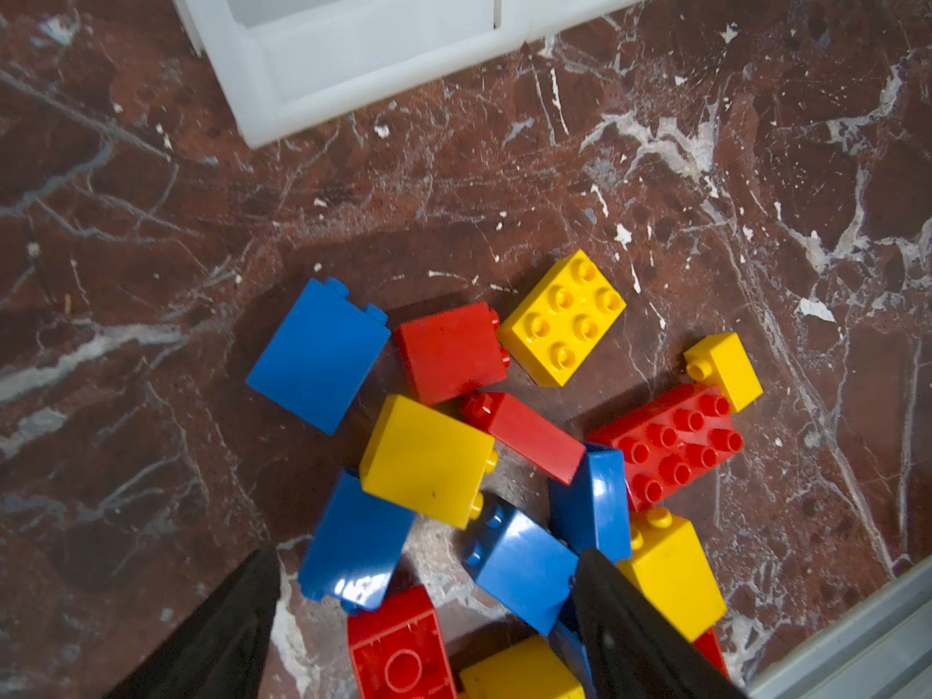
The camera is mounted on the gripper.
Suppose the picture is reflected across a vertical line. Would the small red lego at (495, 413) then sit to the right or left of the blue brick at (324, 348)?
left

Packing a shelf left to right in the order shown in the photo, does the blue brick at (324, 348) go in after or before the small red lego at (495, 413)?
before

